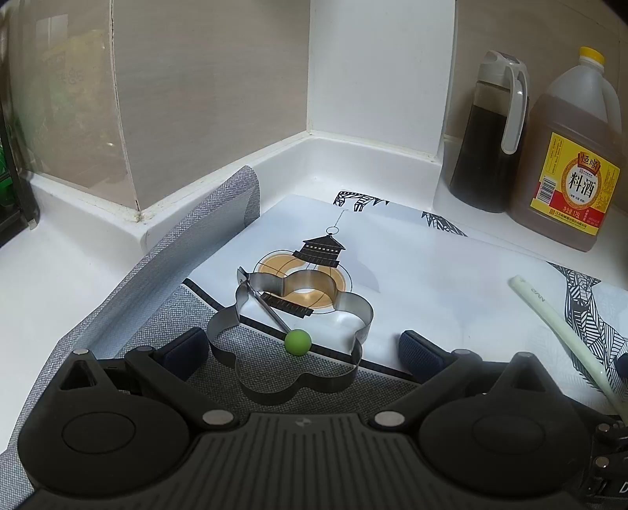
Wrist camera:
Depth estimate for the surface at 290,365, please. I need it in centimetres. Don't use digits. Fourteen centimetres
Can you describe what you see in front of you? A black gripper is over a white printed cloth and grey woven fabric in a tiled corner, with a flower-shaped metal ring, a small green ball, a pale green stick and two containers of liquid nearby.
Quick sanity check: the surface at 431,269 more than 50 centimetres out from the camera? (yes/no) No
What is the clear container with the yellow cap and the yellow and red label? A plastic jug of liquid
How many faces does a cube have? Six faces
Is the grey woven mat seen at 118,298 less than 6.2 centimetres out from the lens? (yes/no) No
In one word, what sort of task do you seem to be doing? Grasping
